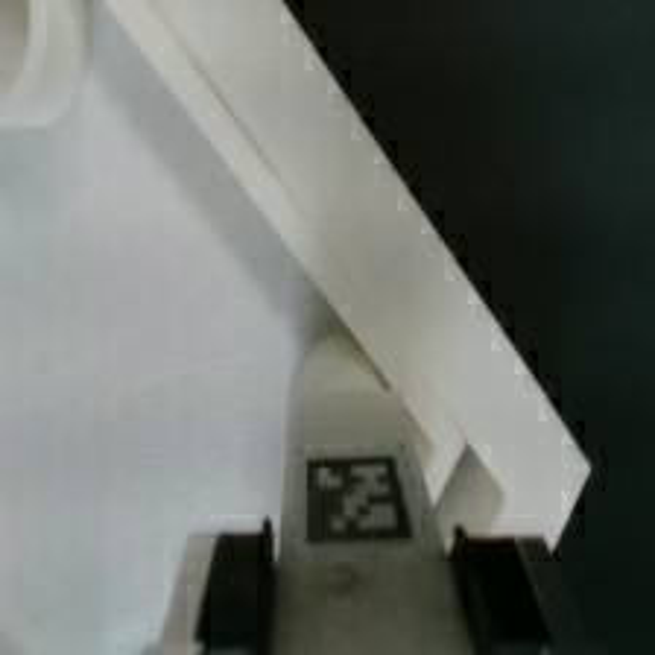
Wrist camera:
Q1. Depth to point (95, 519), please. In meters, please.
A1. 0.155 meters

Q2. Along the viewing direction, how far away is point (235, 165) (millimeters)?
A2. 117 millimeters

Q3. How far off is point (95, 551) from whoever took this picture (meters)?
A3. 0.156 meters

